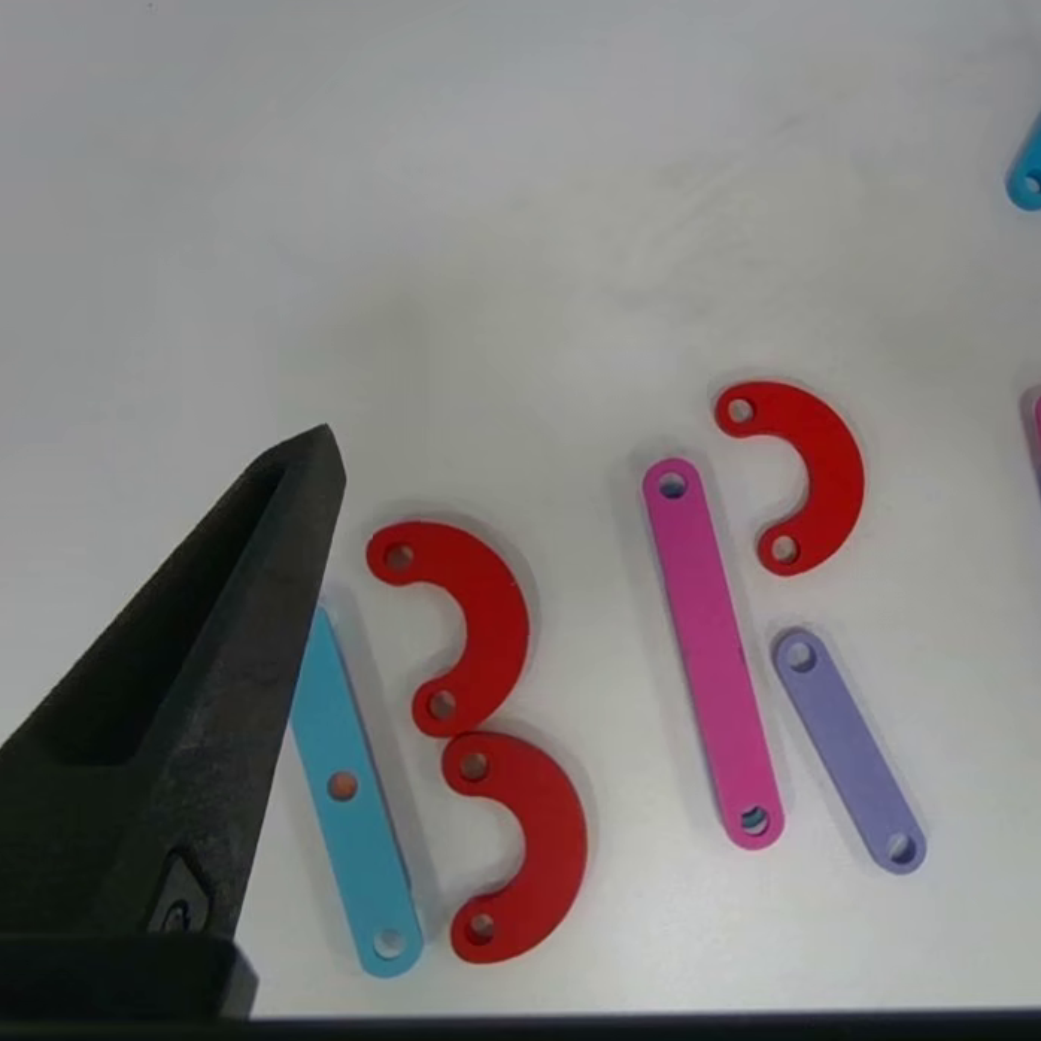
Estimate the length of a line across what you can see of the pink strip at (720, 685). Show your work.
Physical size ≈ 13.2 cm
Edges: (665, 460), (760, 848)
Size in pixels = √((760 − 665)² + (848 − 460)²) = 399 px
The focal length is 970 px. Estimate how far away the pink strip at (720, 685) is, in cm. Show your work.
Depth = focal length × physical size / size in pixels = 970 × 13.2 / 399 = 32.1 cm
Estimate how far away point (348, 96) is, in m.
0.348
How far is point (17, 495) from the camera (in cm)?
31.7
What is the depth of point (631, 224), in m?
0.348
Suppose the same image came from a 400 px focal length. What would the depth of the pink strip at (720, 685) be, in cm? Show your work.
Depth = focal length × physical size / size in pixels = 400 × 13.2 / 399 = 13.2 cm
